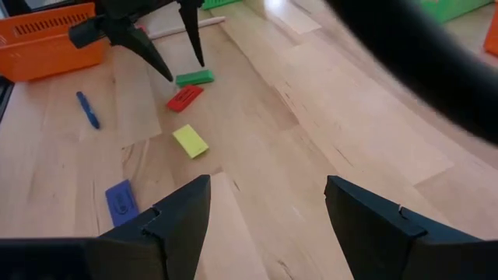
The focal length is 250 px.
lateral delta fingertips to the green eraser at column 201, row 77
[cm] 7.1 to the left
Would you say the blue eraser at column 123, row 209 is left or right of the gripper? left
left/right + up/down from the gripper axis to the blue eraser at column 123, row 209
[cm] 11.7 to the left, then 7.5 down
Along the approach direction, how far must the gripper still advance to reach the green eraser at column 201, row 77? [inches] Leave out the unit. 9.5
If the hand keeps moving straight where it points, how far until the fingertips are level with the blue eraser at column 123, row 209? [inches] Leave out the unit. 3.4
